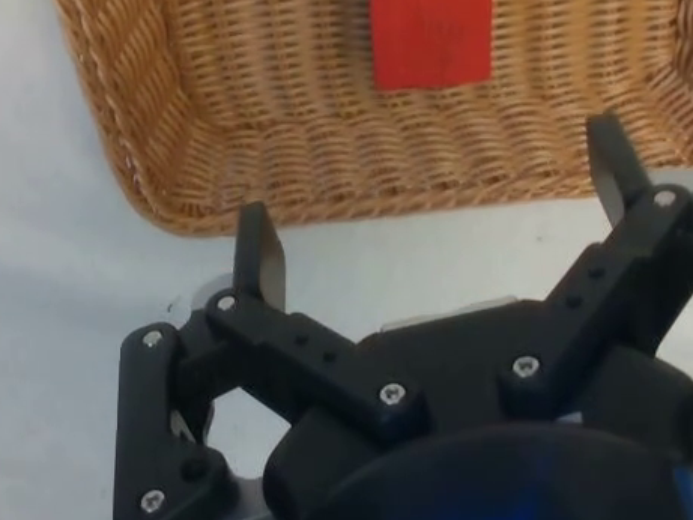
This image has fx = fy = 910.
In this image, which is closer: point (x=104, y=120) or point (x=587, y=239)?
Point (x=104, y=120).
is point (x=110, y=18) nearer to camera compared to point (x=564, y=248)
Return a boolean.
True
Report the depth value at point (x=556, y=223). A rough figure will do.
21in.
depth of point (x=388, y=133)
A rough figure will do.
18in.
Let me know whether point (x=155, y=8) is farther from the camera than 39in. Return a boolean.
False
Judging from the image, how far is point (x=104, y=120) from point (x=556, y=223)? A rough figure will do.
10in.
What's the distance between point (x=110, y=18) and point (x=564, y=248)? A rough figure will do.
11in.
